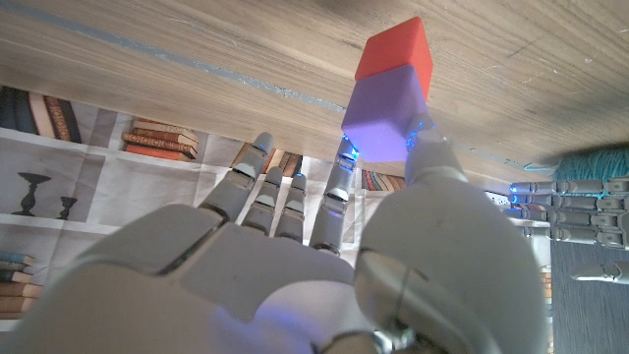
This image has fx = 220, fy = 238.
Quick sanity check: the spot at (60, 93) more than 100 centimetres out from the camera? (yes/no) No.
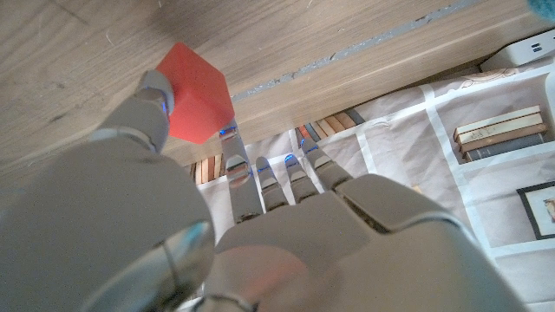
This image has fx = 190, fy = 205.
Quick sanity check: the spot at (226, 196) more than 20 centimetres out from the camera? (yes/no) Yes.
